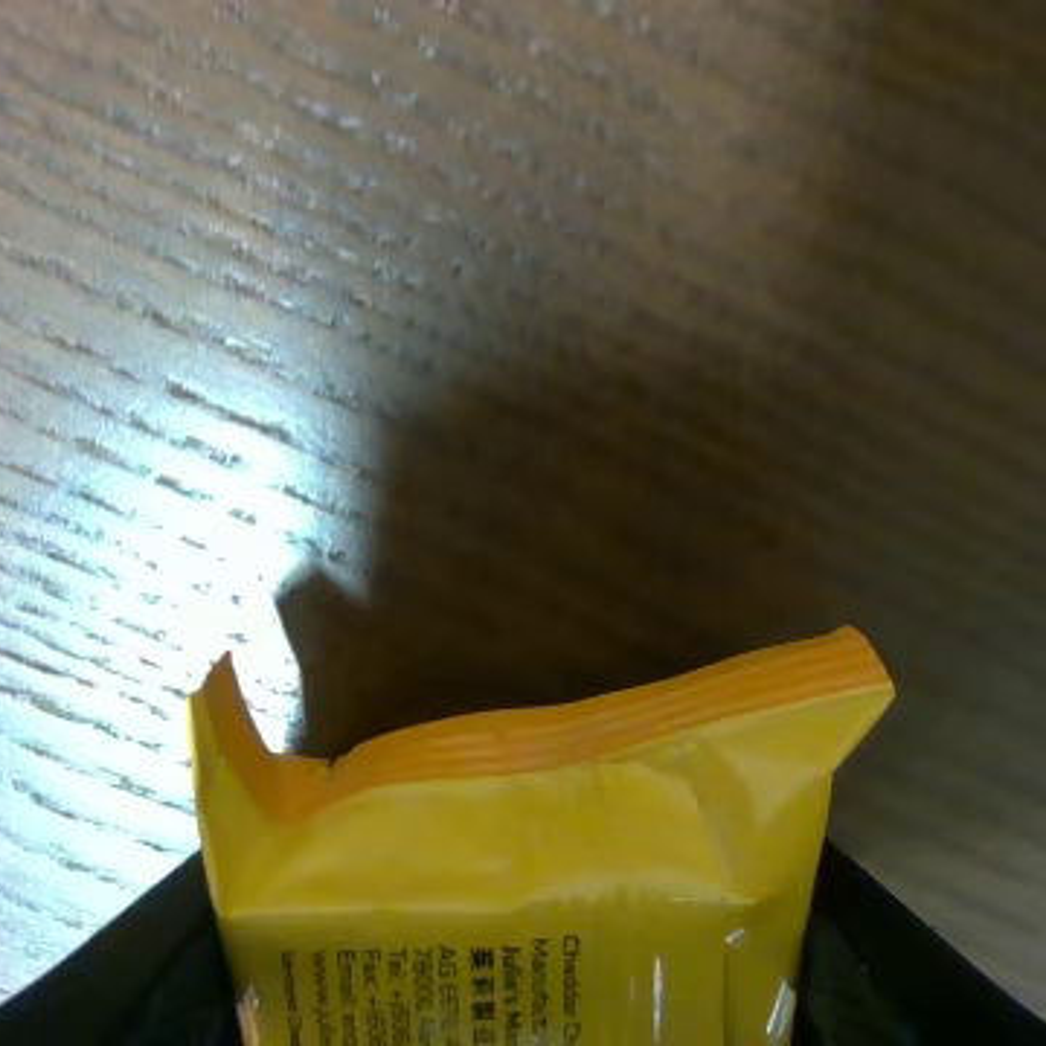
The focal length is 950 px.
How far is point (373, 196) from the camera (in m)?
0.082
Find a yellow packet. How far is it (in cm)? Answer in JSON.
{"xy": [521, 881], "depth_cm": 7.1}
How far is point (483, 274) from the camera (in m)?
0.083
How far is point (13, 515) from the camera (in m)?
0.091
